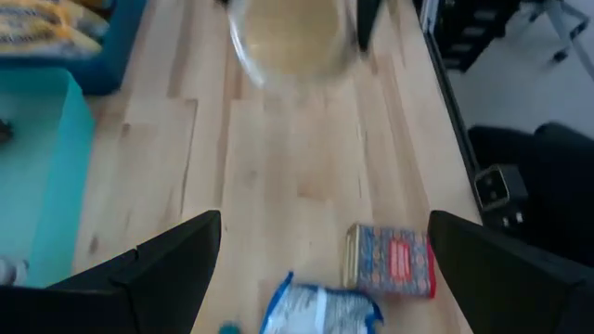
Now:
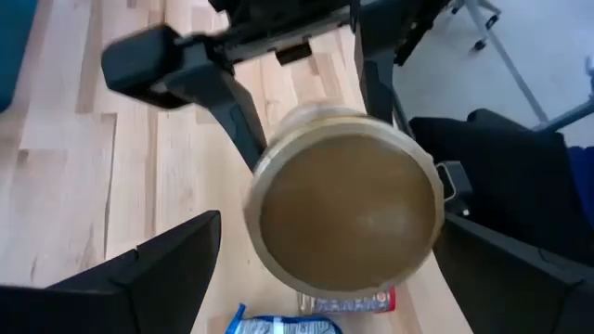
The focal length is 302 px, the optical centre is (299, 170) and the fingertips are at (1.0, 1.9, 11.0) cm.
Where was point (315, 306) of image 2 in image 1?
[357, 282]
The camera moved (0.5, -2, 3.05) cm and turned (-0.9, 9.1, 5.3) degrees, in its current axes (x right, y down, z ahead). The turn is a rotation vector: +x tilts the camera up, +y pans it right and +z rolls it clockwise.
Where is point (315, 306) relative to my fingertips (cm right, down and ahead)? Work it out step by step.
Same point in image 1: (357, 282)
Lens distortion: small
With the camera's turn undone = (357, 282) rotated by (0.9, -9.1, -5.3) degrees = (318, 271)
Parallax in y = 271 - 306 = -35 px
Pixels from centre = 271 - 170 = 101 px
Depth = (focal length × move down - pixels from centre × move ahead) / parallax = (302 × (-2) - 101 × 3.05) / (-35) = (-604 - 308.05) / (-35) = -912.05 / (-35) = 26.1 cm
Right of the camera = (x - centre x) × depth / focal length = (315 - 299) × 26.1 / 302 = 1.4 cm
Down from the camera = (y - centre y) × depth / focal length = (306 - 170) × 26.1 / 302 = 11.8 cm
Offset = (right, down, depth) - fingertips = (1.4, 11.8, 26.1) - (1.0, 1.9, 11.0) = (0.4, 9.9, 15.1) cm
Would the fingertips close on that exact spot? no
